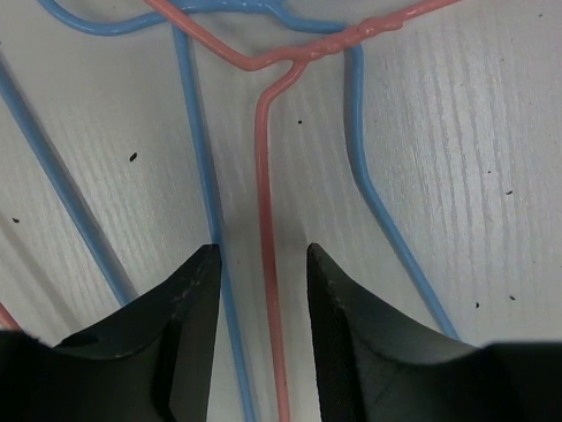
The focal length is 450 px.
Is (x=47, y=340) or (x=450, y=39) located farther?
(x=47, y=340)

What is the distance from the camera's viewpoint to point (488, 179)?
150 mm

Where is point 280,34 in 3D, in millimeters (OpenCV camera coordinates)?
(0, -55, 138)

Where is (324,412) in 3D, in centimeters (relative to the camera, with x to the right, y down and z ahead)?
(1.0, 4.8, 10.9)

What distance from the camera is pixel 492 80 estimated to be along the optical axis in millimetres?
142

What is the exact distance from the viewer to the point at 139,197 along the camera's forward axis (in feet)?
0.49

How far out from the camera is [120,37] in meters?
0.14

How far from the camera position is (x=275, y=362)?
16.4 centimetres

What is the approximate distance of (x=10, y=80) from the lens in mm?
141

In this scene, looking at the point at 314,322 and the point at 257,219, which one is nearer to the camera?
the point at 314,322

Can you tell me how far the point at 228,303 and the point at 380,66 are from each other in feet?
0.31

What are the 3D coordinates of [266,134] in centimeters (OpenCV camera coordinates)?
(-0.5, -2.5, 14.6)

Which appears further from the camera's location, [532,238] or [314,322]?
[532,238]

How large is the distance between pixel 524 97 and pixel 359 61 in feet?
0.17

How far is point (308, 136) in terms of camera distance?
0.479ft

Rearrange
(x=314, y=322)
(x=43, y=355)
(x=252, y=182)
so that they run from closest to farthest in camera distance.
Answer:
(x=43, y=355) < (x=314, y=322) < (x=252, y=182)

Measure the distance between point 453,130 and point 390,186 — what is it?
26mm

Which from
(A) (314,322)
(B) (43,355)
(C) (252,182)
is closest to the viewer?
(B) (43,355)

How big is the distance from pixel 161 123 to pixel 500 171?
111 millimetres

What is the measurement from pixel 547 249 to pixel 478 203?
2.9cm

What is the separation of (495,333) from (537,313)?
16mm

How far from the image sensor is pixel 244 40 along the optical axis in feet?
0.46

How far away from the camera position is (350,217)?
0.500ft
